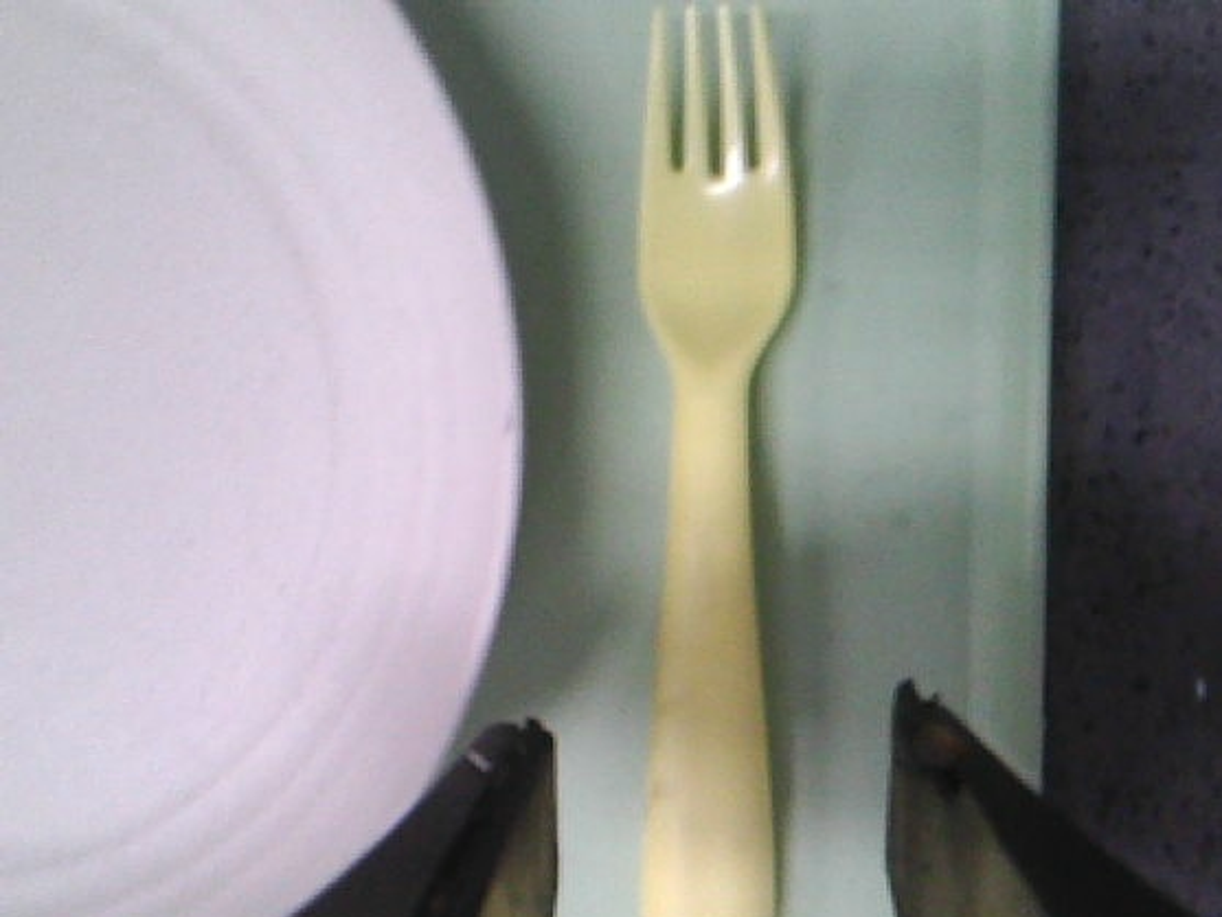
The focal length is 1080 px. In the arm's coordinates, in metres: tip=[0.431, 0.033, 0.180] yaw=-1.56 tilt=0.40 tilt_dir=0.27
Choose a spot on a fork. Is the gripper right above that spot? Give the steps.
Fork: at (714, 207)
Where the gripper would land: (760, 707)
Offset right in the picture ~ -0.005 m
Offset up in the picture ~ 0.081 m
Picture right, in the arm's axes = (cos(yaw), sin(yaw)) = (cos(-1.56), sin(-1.56)) = (0.011, -1.000)
Picture up, in the arm's axes = (-sin(yaw), cos(yaw)) = (1.000, 0.011)
Move = offset right * picture right + offset up * picture up = -0.005 * (0.011, -1.000) + 0.081 * (1.000, 0.011) = (0.081, 0.006) m
Target = tip + move = (0.431, 0.033) + (0.081, 0.006) = (0.512, 0.039) m
Distance to move = sqrt(0.081**2 + 0.006**2) = 0.081 m
Lined up (within 0.02 m)? 0.081 >= 0.02, so no
